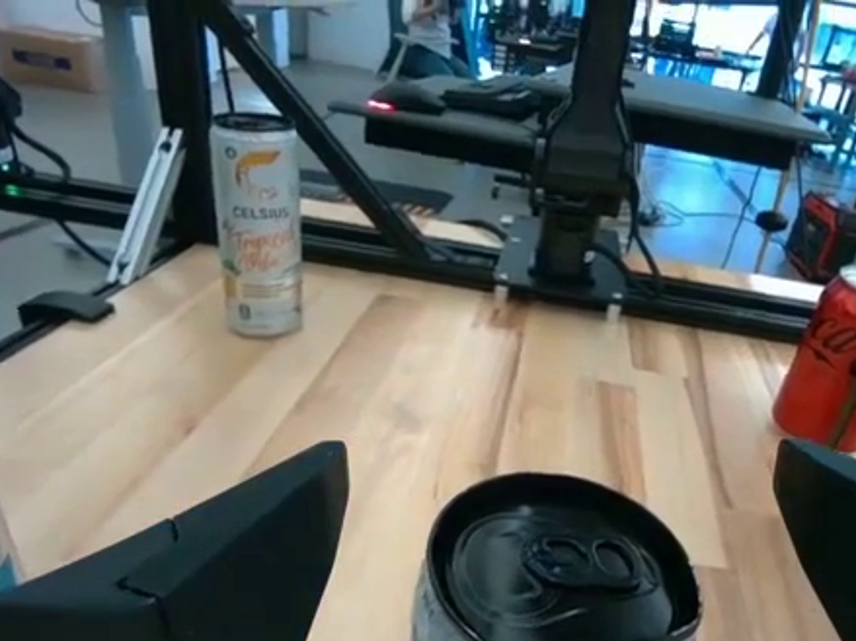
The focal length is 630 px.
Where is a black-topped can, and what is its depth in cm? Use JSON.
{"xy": [556, 593], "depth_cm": 11.9}
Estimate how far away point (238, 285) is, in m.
0.456
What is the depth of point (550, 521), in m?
0.139
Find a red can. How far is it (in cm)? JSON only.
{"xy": [855, 301], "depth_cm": 39.7}
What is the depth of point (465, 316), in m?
0.563
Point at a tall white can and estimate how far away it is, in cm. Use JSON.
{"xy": [252, 137], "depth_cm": 40.7}
